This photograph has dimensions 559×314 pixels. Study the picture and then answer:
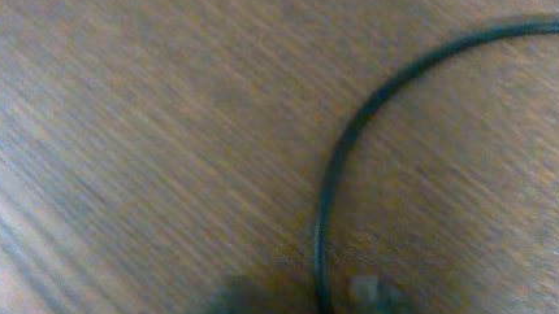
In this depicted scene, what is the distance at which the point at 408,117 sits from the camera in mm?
103

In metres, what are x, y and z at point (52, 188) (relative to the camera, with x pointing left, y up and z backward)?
(0.057, -0.008, -0.110)

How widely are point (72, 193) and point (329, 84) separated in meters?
0.070

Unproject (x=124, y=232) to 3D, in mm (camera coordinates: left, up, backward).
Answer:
(38, -19, -107)

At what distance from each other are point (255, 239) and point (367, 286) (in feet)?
0.095

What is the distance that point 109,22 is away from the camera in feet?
0.372

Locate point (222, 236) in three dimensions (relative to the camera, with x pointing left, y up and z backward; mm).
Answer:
(13, -19, -105)

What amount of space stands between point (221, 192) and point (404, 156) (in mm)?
46

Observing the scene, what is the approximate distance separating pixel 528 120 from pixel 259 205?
70mm

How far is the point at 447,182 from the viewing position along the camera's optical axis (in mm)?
100

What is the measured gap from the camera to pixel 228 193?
0.106 metres

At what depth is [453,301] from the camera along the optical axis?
0.320 feet

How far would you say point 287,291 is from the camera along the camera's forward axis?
0.334 ft

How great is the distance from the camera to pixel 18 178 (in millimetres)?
111

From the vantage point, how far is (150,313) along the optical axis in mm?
104

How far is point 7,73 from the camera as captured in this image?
115 mm

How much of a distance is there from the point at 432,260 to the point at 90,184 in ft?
0.283

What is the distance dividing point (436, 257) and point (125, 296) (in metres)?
0.075
